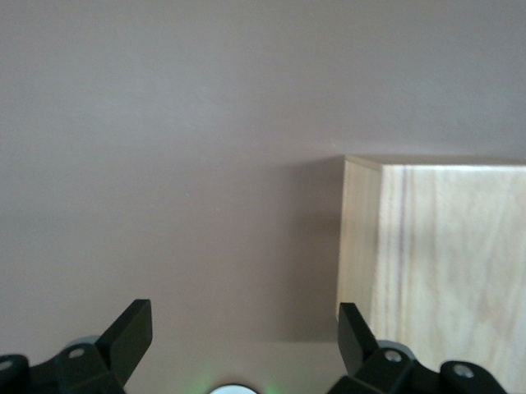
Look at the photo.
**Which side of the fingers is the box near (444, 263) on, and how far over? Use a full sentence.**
Lining my fingers up with the box near (444, 263) takes a sideways move of 254 mm to the right.

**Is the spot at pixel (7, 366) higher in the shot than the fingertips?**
No.

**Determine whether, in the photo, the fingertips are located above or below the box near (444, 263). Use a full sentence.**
The fingertips appear below the box near (444, 263) in the photo.

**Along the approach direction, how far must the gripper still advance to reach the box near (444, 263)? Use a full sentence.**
In the pointing direction, the distance still to close between the jaws and the box near (444, 263) is 266 mm.

